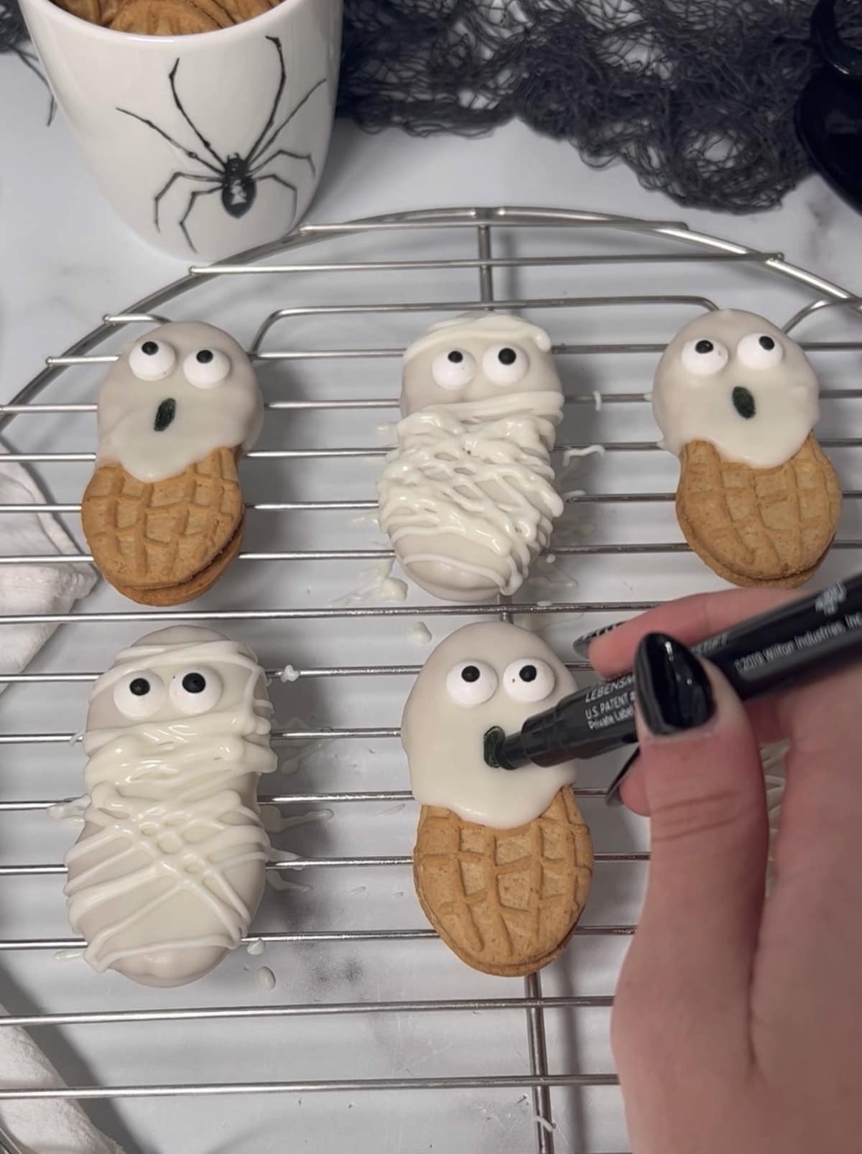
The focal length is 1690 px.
Edge to edge, how wide is the mummy cookie @ [173, 806]?
32 mm
In this picture, how far from the camera is the mummy cookie @ [173, 806]?
311 mm
how long is the mummy cookie @ [173, 806] actually, not in the image
66 mm
